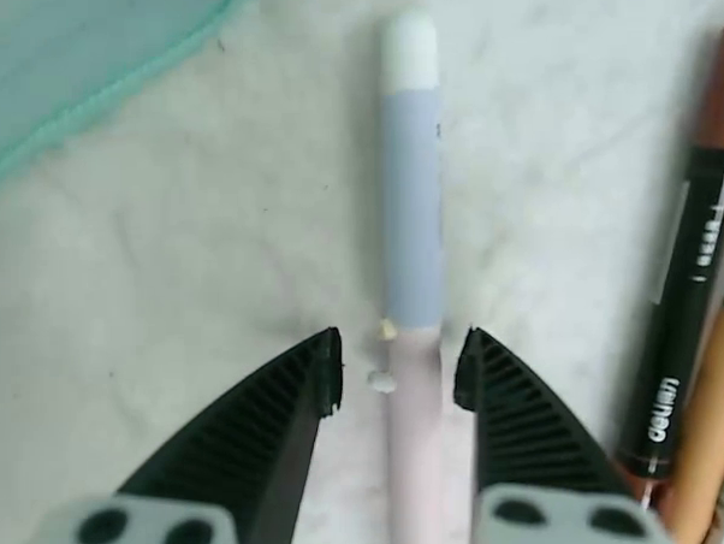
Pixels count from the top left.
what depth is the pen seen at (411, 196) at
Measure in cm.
Approx. 12.6 cm.
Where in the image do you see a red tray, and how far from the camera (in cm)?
No red tray visible.
